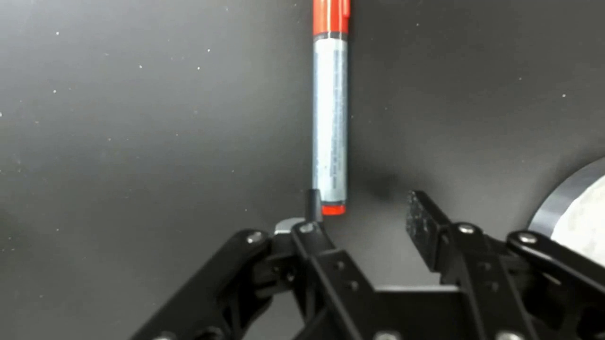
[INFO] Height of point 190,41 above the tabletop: 0.0 cm
